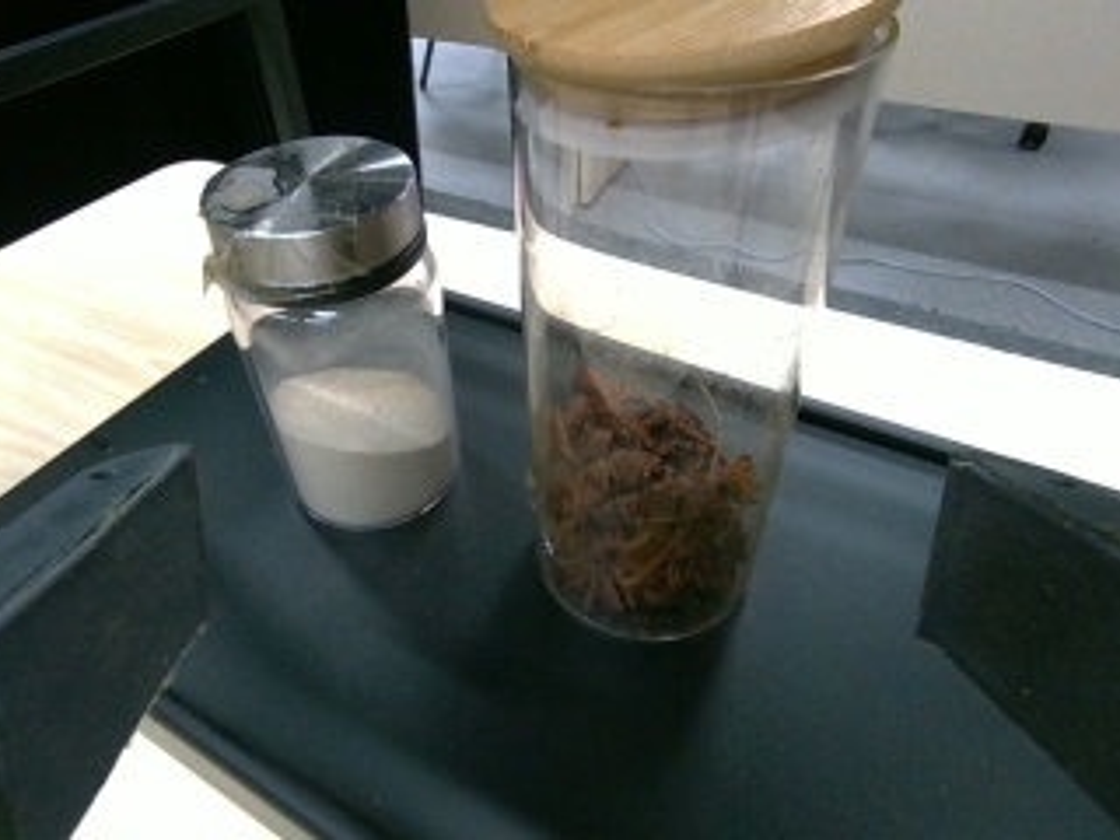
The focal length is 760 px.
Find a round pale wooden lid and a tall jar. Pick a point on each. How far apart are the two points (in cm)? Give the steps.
Round pale wooden lid: at (617, 43), depth ≈ 10.9 cm
Tall jar: at (694, 106), depth ≈ 11.0 cm
Gap across the image ≈ 1.4 cm
Depth gap = 11.0 − 10.9 = 0.1 cm
Total distance = √(gap across the image² + depth gap²) = √(1.4² + 0.1²) = 1.4 cm
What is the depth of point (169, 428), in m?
0.287
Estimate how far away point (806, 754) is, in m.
0.187
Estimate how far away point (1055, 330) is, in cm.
134.2
